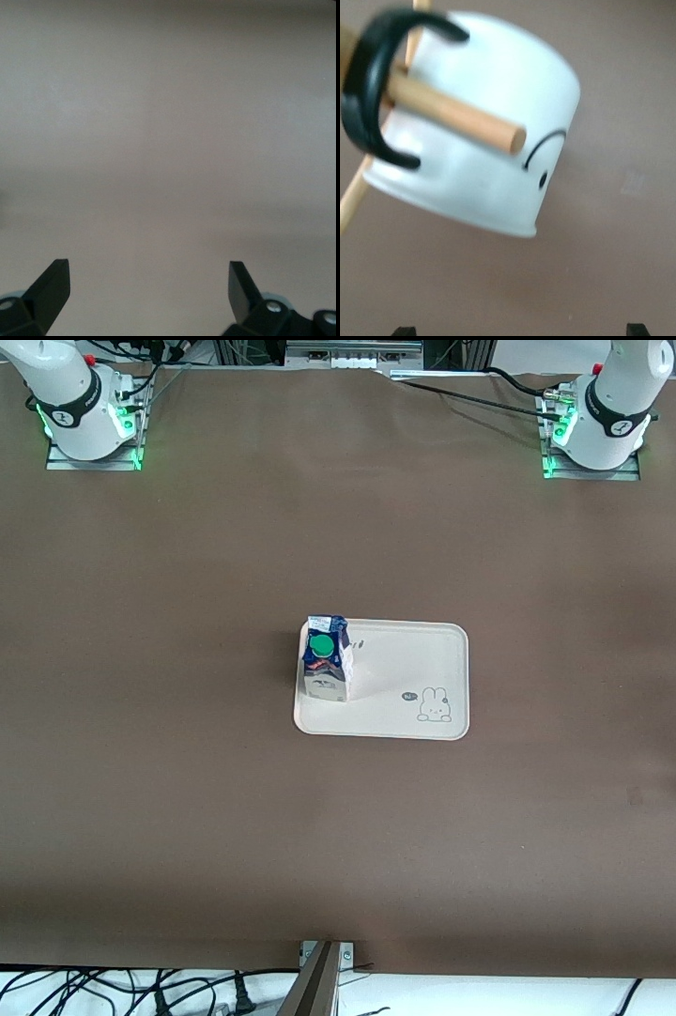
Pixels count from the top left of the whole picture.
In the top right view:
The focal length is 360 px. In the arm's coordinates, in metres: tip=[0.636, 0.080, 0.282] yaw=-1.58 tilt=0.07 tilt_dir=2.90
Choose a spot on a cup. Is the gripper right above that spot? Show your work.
Cup: pixel (497, 85)
Where the gripper would land: (541, 213)
Gap right in the image ~ -0.008 m
Gap up in the image ~ 0.112 m
Image right, in the arm's axes = (cos(yaw), sin(yaw)) = (cos(-1.58), sin(-1.58)) = (-0.009, -1.000)
Image up, in the arm's axes = (-sin(yaw), cos(yaw)) = (1.000, -0.009)
Move = gap right * image right + gap up * image up = -0.008 * (-0.009, -1.000) + 0.112 * (1.000, -0.009) = (0.112, 0.007) m
Goal = tip + move = (0.636, 0.080) + (0.112, 0.007) = (0.748, 0.087) m
Length of the move = sqrt(0.112**2 + 0.007**2) = 0.112 m
Lined up (within 0.02 m)? 0.112 >= 0.02, so no
